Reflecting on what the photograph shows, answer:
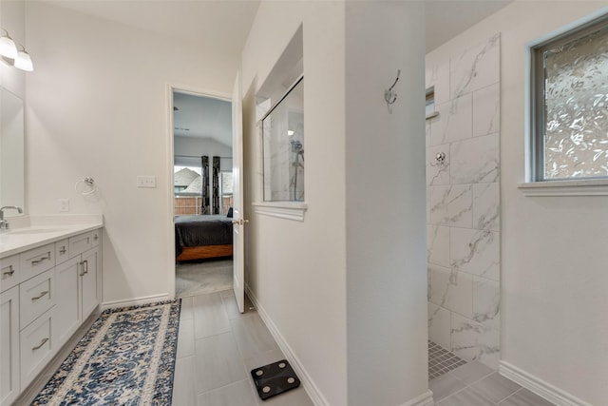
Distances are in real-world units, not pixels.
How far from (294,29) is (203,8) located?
1272 mm

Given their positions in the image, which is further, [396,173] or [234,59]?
[234,59]

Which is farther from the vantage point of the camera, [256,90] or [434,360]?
[256,90]

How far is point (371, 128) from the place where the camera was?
1043 mm

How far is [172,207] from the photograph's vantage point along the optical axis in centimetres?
250

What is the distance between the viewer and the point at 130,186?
2.37 meters

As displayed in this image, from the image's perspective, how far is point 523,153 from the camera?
1420 mm

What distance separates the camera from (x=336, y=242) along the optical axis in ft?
3.44

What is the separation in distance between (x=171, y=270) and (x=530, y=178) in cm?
305

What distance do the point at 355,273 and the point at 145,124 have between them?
8.31 feet

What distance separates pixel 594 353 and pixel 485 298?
48 cm

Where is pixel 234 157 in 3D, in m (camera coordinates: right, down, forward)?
(-0.75, -0.49, 2.57)

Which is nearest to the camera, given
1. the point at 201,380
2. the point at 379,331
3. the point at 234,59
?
the point at 379,331

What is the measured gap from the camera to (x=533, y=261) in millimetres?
1378

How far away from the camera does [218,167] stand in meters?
7.25

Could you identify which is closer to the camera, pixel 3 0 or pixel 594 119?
pixel 594 119

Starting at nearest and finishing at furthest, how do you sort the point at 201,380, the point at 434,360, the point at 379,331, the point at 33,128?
the point at 379,331
the point at 201,380
the point at 434,360
the point at 33,128

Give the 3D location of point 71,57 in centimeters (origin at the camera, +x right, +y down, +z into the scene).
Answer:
(-211, -132, 217)

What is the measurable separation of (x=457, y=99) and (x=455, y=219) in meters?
0.88

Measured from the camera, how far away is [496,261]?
1536 millimetres

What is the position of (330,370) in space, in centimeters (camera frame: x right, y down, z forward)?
(12, 78, 112)

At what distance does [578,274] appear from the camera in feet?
3.98

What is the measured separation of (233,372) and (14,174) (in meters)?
2.34
